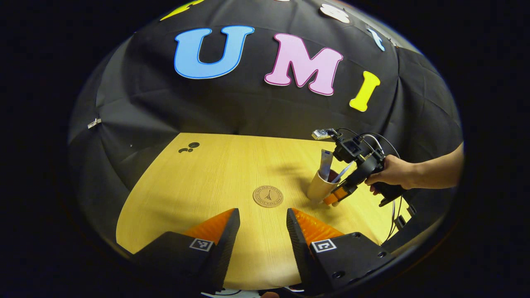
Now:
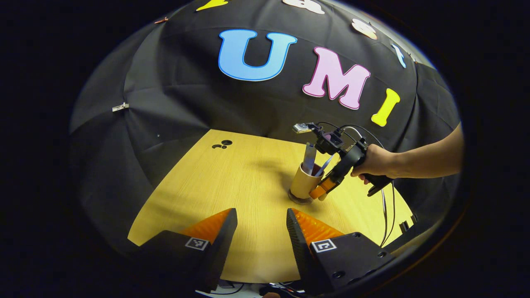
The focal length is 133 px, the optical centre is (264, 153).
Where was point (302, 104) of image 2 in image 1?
[267, 95]
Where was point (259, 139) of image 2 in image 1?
[229, 137]
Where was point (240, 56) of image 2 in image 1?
[195, 55]
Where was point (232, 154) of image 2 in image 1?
[198, 156]
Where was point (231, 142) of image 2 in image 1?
[198, 144]
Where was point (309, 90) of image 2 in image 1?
[272, 80]
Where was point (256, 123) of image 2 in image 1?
[222, 121]
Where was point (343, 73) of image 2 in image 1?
[311, 58]
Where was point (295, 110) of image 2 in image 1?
[260, 102]
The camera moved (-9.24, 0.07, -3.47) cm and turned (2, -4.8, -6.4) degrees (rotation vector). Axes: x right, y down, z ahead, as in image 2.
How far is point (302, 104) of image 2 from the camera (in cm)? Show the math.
Same point in image 1: (267, 95)
Lens distortion: too large to triangulate
Depth by eye: about 58.7 cm
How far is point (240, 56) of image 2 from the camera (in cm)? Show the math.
Same point in image 1: (195, 55)
Lens distortion: too large to triangulate
Depth by eye: about 40.2 cm
